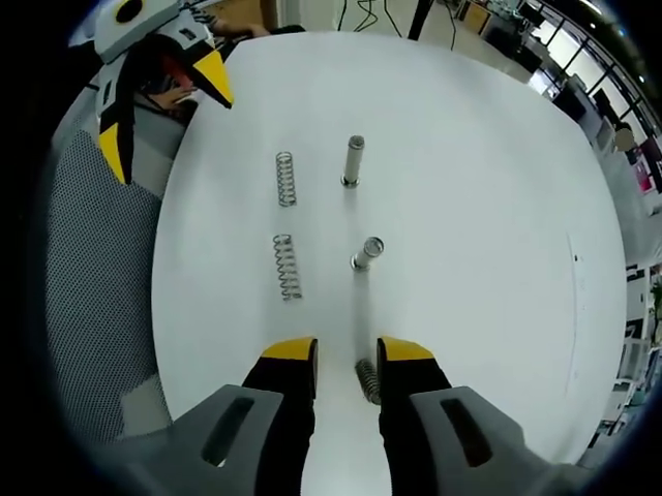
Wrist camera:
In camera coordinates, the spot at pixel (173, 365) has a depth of 14.4 centimetres.
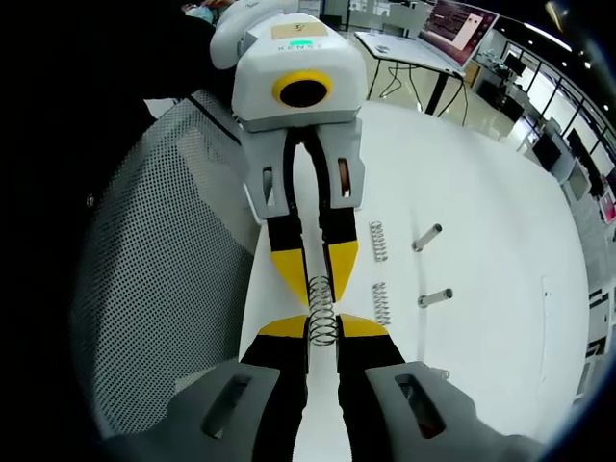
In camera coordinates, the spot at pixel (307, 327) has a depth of 9.5 centimetres.
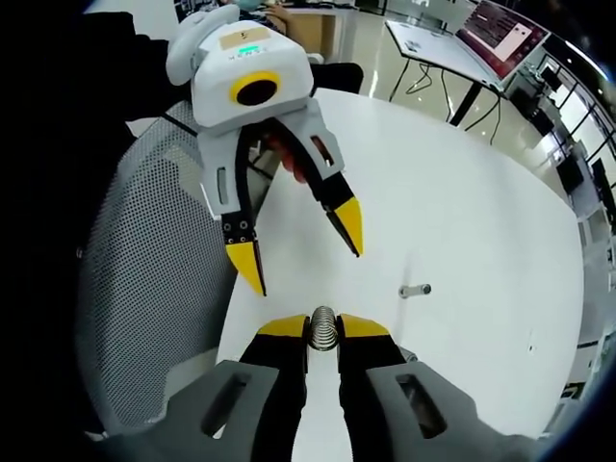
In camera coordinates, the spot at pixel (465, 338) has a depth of 20.9 centimetres.
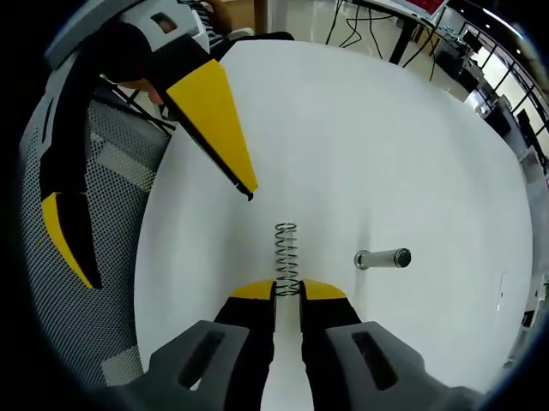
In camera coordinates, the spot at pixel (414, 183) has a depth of 16.4 centimetres.
